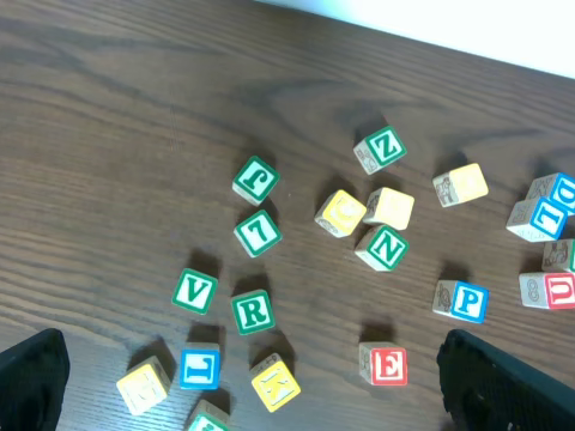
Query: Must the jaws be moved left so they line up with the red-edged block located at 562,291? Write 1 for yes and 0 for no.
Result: 0
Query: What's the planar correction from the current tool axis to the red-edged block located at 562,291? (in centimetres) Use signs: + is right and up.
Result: [27.7, -13.8]
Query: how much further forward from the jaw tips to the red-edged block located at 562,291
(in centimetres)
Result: 20.6
